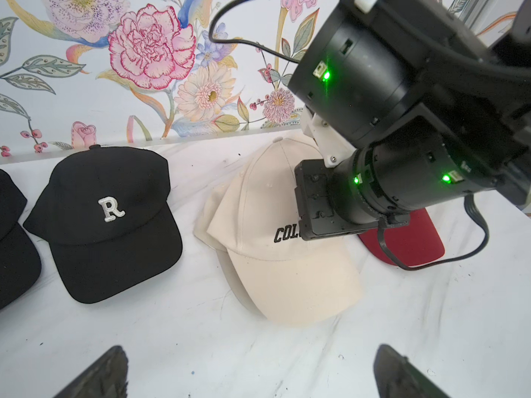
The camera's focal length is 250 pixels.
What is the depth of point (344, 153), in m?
0.213
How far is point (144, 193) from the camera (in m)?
0.382
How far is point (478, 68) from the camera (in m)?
0.099
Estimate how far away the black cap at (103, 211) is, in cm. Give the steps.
Real span ≈ 19.9 cm
Opposite edges: (76, 153), (137, 283)
Span in pixels = √((137 − 76)² + (283 − 153)²) = 144 px
Depth = focal length × real span / span in pixels = 250 × 19.9 / 144 = 34.5 cm
